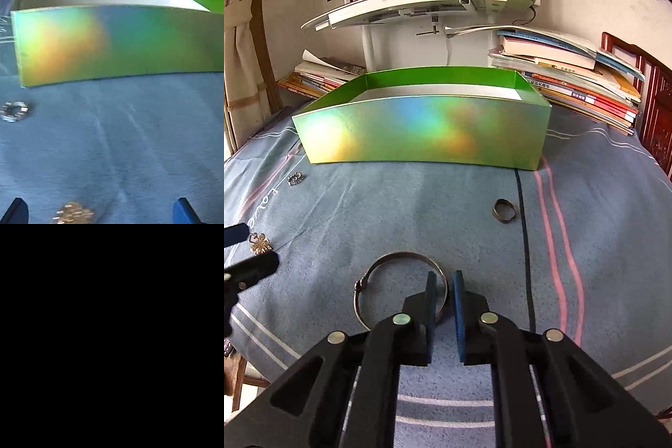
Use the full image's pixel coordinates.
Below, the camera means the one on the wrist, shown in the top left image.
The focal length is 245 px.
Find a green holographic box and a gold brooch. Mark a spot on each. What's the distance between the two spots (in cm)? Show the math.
Green holographic box: pixel (131, 44), depth ≈ 20.3 cm
Gold brooch: pixel (73, 223), depth ≈ 13.3 cm
Difference in the image plane ≈ 13.8 cm
Depth difference = 20.3 - 13.3 = 7.0 cm
Distance = √(difference in the image plane² + depth difference²) = √(13.8² + 7.0²) = 15.5 cm
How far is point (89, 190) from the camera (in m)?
0.149
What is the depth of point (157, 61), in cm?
22.4
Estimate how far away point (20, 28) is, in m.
0.165
